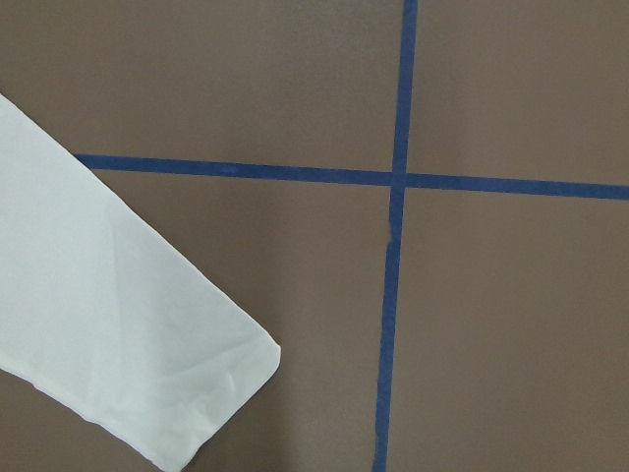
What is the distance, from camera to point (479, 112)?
320 millimetres

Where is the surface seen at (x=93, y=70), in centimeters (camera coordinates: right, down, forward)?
(-15.8, -11.7, 32.3)

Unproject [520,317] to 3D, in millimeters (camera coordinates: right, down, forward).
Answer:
(146, 59, 324)

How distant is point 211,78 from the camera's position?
0.322m

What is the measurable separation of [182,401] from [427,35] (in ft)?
1.024

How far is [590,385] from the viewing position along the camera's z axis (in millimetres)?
324

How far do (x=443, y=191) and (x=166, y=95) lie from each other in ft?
0.682

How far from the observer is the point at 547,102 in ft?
1.047

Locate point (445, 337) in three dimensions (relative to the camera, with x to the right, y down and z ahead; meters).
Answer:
(0.093, 0.074, 0.324)

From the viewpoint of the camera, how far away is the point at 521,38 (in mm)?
318

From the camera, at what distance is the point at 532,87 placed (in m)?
0.319

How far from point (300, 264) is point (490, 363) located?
154 mm

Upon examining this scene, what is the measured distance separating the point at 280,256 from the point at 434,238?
110 mm

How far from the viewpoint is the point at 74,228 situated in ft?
1.065

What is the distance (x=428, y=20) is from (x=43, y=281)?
1.084 ft

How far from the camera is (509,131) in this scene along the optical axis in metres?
0.320

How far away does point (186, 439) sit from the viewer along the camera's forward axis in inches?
12.82

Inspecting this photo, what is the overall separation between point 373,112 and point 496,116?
86 mm
